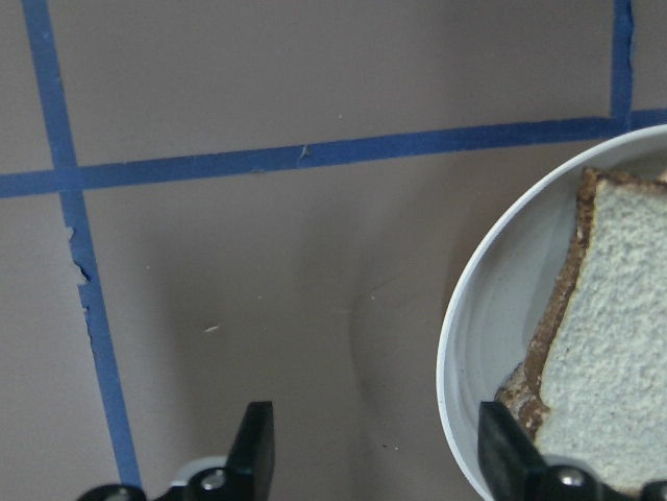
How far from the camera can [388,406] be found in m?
0.24

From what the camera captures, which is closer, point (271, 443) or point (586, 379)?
point (271, 443)

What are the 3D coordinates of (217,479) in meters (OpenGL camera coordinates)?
(-0.027, -0.051, -0.108)

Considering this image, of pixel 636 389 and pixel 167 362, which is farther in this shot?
pixel 167 362

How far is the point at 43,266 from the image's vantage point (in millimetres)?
213

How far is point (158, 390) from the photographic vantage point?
229mm

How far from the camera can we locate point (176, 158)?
20.5cm

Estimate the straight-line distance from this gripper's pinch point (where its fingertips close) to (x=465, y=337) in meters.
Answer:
0.08

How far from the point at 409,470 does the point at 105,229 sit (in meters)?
0.19

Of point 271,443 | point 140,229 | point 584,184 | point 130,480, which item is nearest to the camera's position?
point 271,443

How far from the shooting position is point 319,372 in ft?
0.76

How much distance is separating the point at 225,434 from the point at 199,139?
14.0cm

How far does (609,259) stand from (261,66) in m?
0.16

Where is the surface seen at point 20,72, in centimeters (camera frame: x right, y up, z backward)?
(-12.8, 7.3, -19.5)

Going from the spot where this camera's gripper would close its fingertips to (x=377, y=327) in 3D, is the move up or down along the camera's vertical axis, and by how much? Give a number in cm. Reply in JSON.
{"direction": "up", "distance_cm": 2.2}

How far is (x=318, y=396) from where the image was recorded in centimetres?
23.4

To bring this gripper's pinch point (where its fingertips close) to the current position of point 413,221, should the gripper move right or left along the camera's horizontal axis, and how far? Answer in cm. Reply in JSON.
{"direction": "right", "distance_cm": 2.2}

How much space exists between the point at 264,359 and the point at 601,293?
0.484ft

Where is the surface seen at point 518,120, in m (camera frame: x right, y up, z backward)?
(0.079, 0.057, -0.209)

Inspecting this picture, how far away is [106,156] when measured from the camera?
20.4 centimetres

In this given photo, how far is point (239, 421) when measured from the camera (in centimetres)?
23.5

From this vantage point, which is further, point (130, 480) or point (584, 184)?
point (130, 480)

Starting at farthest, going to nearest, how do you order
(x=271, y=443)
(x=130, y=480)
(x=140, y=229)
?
(x=130, y=480) > (x=140, y=229) > (x=271, y=443)

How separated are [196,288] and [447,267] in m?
0.12

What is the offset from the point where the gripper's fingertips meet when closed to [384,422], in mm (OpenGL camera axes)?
(11, -26, -79)

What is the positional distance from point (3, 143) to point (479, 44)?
0.665 feet

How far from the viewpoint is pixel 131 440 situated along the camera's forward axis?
23.4cm
